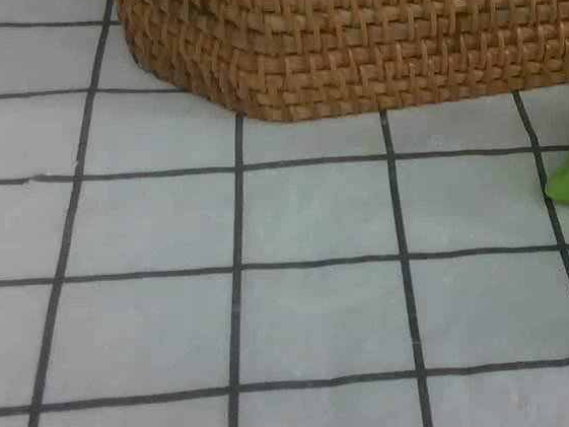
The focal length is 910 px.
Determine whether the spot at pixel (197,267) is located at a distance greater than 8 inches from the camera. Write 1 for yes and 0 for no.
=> 1
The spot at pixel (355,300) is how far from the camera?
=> 10.5 inches
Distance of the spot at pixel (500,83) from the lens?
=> 12.3 inches
